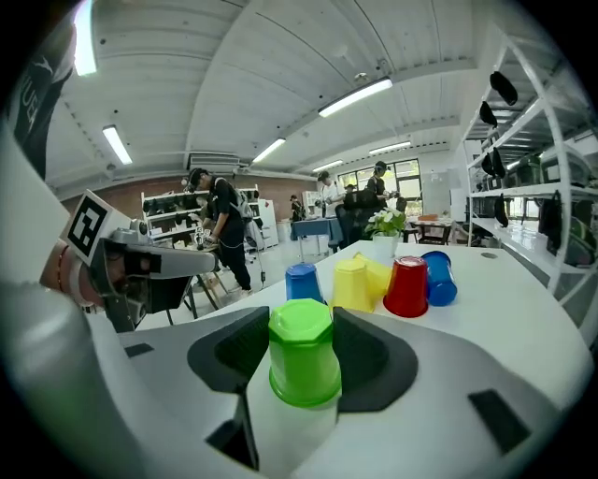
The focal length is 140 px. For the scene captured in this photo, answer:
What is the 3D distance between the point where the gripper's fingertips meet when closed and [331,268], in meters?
0.30

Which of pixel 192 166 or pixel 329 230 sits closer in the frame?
pixel 329 230

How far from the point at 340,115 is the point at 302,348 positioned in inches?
139.41

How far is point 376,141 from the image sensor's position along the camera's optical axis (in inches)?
121.61

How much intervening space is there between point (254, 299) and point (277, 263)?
8.630 feet

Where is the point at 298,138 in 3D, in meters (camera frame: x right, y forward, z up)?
(-0.033, 3.181, 2.565)

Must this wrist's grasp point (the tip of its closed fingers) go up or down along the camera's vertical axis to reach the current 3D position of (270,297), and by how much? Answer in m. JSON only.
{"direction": "down", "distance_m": 0.071}

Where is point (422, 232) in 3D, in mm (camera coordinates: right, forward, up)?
(1986, 1863, 109)

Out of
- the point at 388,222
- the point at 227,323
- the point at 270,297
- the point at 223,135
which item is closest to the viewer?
the point at 227,323

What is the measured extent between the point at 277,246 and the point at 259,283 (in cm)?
231.5

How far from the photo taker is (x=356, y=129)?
285.3 cm

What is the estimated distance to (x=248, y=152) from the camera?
344.3 centimetres

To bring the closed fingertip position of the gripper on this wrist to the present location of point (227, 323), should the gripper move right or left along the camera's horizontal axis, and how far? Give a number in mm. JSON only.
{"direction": "left", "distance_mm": 35}

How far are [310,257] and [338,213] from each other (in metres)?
1.68

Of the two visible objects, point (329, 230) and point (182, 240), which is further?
point (182, 240)

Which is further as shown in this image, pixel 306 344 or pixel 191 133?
pixel 191 133

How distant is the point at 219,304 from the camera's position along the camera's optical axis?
1469mm

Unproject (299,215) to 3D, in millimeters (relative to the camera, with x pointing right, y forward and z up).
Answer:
(-13, 4815, 809)

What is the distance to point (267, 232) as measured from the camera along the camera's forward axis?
14.092 feet

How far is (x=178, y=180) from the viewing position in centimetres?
294.2

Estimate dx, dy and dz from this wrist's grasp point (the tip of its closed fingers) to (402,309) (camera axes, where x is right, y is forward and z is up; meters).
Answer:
(0.158, 0.063, -0.050)

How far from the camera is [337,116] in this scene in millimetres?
2343

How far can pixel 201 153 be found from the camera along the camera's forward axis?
2712 millimetres

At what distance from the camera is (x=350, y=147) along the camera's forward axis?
11.754 feet

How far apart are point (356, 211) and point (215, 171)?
13.473 ft

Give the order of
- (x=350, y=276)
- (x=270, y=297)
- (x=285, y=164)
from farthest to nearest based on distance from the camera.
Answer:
(x=285, y=164) → (x=270, y=297) → (x=350, y=276)

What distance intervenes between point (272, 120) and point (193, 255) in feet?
10.66
